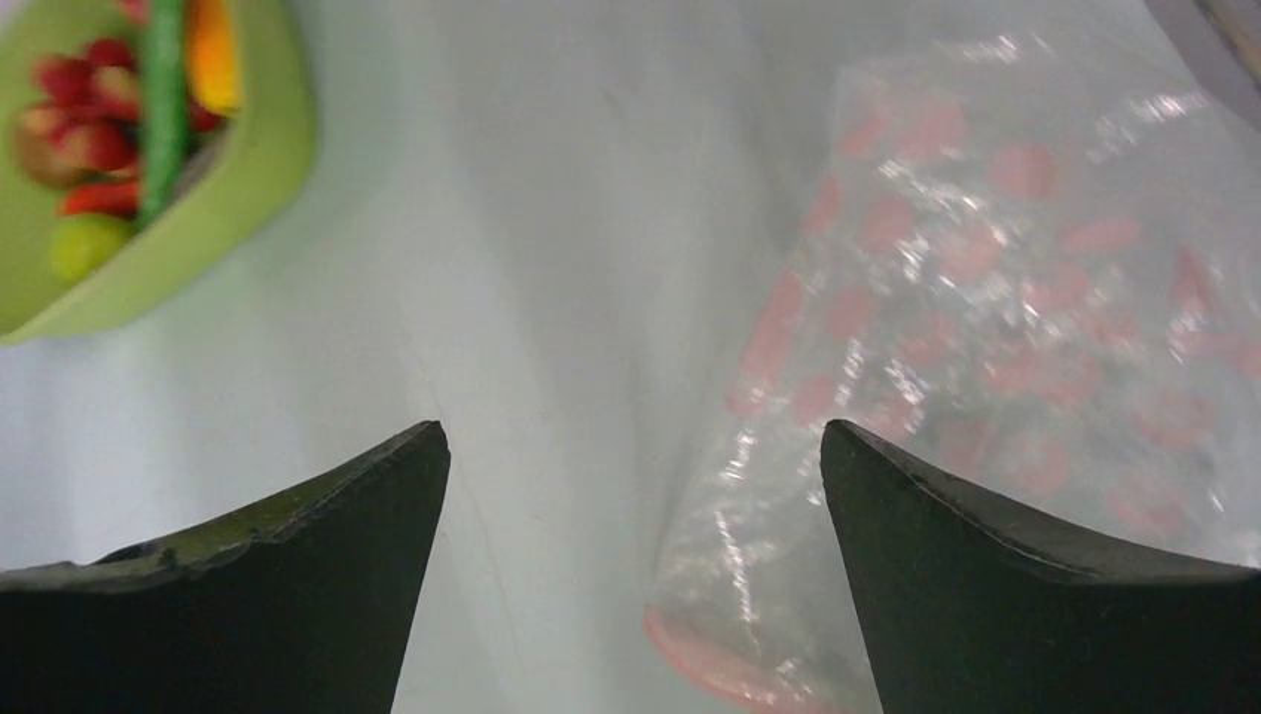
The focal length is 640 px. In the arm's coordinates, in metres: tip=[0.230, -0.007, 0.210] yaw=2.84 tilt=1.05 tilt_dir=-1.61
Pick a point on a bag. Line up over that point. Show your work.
Bag: pixel (1013, 319)
Going straight down, the gripper lands at: (795, 432)
Offset right in the image ≈ 0.101 m
Offset up in the image ≈ 0.051 m
Image right, in the arm's axes = (cos(yaw), sin(yaw)) = (cos(2.84), sin(2.84)) = (-0.955, 0.297)
Image up, in the arm's axes = (-sin(yaw), cos(yaw)) = (-0.297, -0.955)
Move = offset right · image right + offset up · image up = 0.101 · (-0.955, 0.297) + 0.051 · (-0.297, -0.955) = (-0.112, -0.019) m
New position = tip + move = (0.230, -0.007) + (-0.112, -0.019) = (0.118, -0.026) m
Length of the move = √((-0.112)² + (-0.019)²) = 0.114 m
Lined up to begin with (within 0.02 m)? 0.114 ≥ 0.02, so no
